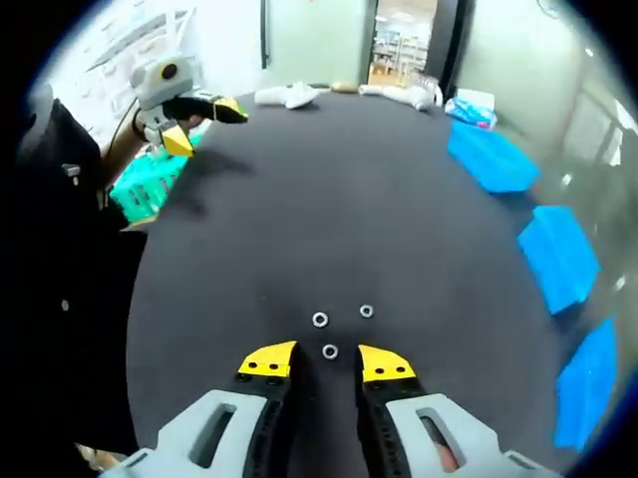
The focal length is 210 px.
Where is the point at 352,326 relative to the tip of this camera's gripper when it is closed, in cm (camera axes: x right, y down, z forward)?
(0.4, -0.2, 0.5)

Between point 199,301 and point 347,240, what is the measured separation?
127 mm

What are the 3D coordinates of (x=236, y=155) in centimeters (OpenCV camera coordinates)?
(-12.2, -12.0, 24.2)

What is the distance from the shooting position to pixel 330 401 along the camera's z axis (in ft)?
0.339

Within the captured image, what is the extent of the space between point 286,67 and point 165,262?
164.3 centimetres

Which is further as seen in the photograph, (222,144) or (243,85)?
(243,85)

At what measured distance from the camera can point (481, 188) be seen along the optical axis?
0.770 ft

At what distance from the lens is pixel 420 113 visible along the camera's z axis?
0.388m

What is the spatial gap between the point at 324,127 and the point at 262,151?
4.32 inches

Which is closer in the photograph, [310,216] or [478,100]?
[310,216]

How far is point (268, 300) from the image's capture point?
0.458 feet

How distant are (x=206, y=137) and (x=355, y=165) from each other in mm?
260

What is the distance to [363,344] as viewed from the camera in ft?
0.413

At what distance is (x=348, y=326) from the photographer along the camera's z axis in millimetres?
132

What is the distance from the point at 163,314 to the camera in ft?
0.406

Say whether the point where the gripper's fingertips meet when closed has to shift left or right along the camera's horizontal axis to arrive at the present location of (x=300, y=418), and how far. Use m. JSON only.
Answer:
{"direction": "left", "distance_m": 0.028}

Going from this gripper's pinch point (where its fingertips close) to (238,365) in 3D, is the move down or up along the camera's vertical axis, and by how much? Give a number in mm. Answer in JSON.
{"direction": "down", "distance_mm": 22}

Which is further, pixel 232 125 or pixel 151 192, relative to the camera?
pixel 151 192

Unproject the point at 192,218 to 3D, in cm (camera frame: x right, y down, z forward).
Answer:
(-13.6, -2.8, 17.9)

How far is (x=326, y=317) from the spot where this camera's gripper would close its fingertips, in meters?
0.017

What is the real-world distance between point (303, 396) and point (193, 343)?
84 millimetres

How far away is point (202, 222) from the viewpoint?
177 mm

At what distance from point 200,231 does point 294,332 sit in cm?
12.6

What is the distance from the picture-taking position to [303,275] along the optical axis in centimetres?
15.2

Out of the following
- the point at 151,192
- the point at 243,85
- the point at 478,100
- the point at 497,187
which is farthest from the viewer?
the point at 243,85

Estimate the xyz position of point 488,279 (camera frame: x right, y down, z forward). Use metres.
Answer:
(0.149, 0.031, 0.154)

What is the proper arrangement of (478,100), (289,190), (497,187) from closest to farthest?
(289,190)
(497,187)
(478,100)
